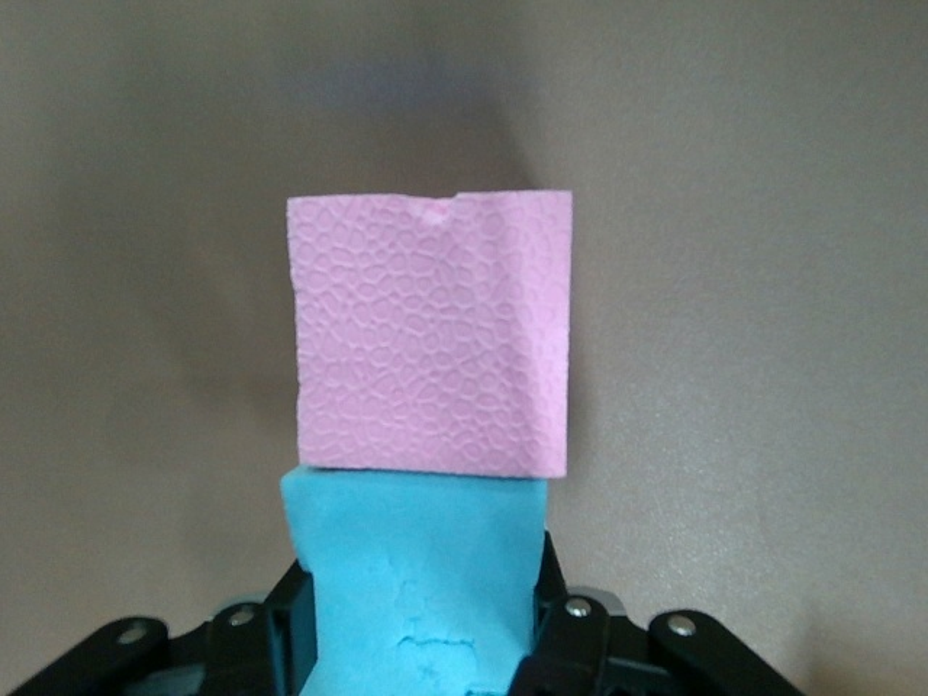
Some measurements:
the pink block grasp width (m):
0.057
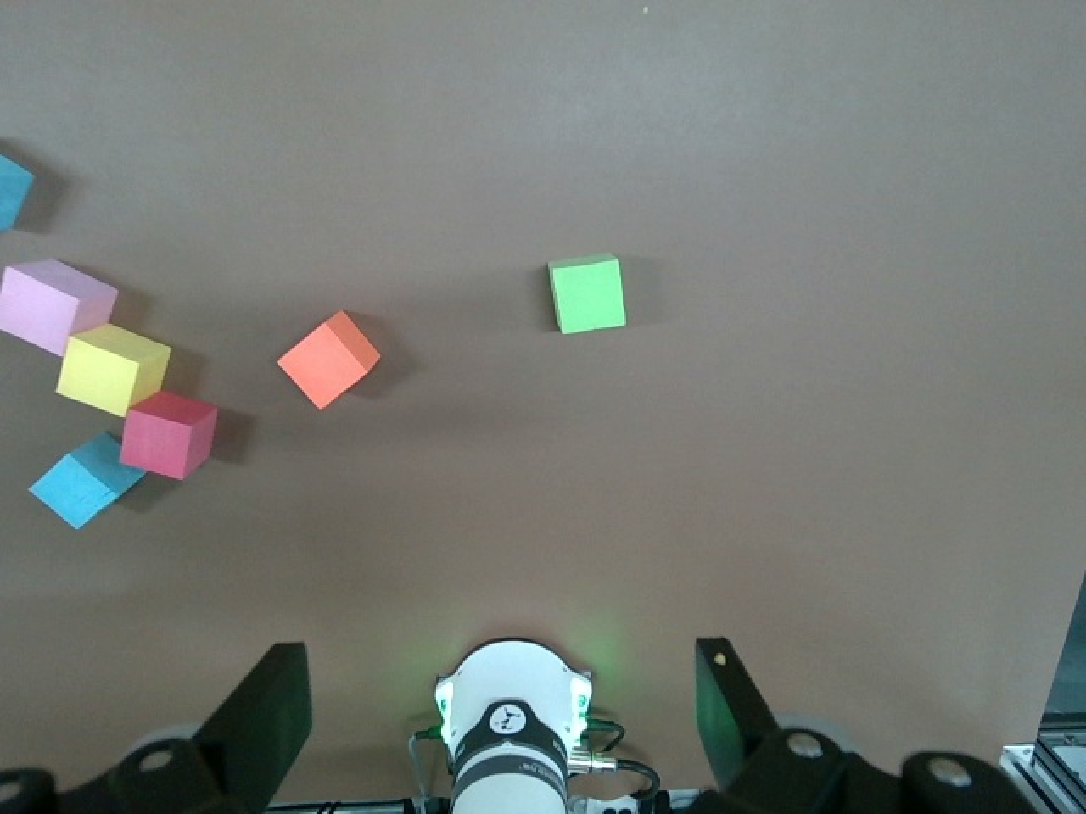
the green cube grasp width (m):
0.062
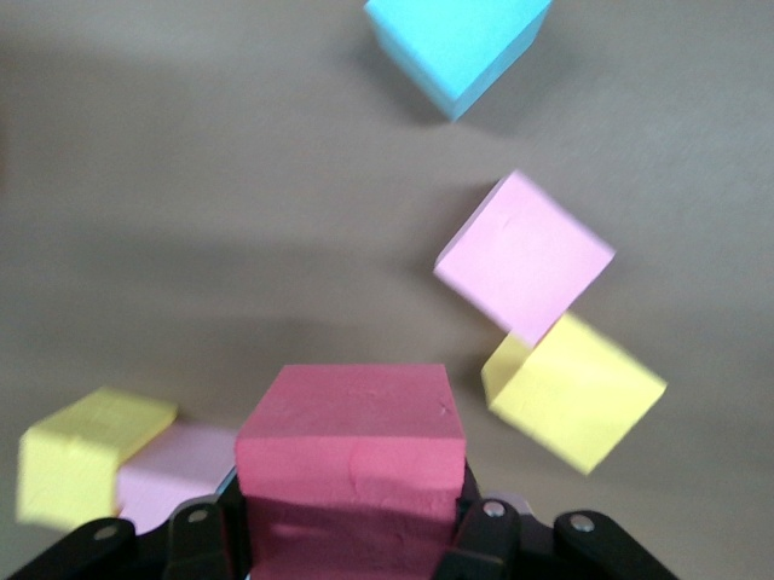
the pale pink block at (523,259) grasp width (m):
0.063
